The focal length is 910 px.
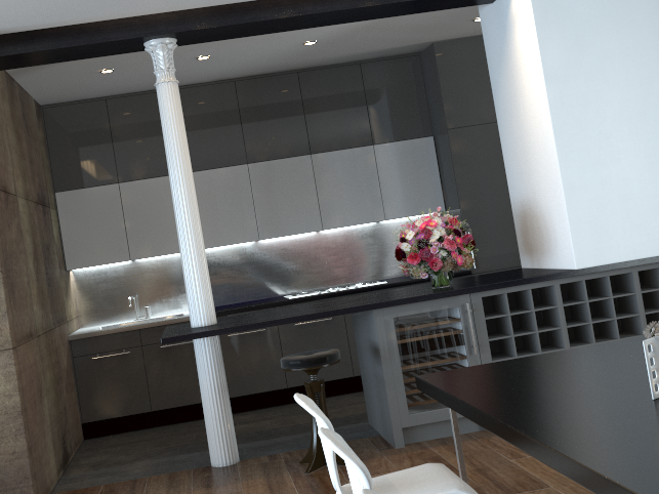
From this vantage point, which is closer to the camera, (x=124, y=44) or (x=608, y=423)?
(x=608, y=423)

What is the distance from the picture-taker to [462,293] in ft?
19.3

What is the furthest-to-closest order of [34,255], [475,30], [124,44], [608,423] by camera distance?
[475,30], [34,255], [124,44], [608,423]

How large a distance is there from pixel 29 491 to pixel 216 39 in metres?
3.24

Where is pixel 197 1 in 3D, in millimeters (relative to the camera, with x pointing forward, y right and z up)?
(5658, -835, 1553)

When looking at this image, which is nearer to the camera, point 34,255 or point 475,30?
point 34,255

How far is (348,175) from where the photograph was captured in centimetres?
852

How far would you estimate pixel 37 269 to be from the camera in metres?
6.71

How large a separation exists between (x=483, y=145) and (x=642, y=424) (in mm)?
5827

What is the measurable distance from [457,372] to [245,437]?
10.8ft

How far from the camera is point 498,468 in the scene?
5083 mm

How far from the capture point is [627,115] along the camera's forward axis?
6.08 m

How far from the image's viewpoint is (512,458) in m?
5.25

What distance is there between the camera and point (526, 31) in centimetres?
615

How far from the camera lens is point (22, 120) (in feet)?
23.0

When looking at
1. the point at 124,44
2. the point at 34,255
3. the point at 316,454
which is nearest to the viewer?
the point at 316,454

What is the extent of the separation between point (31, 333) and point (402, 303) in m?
2.52

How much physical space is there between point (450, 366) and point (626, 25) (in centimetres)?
253

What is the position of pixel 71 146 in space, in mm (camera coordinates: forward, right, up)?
(8146, -2359, 921)

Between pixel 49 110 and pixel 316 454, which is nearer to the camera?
pixel 316 454

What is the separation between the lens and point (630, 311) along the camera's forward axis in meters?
6.24

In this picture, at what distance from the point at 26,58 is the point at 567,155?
364cm

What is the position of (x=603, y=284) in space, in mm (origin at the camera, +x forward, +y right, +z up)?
(6181, 1811, -245)
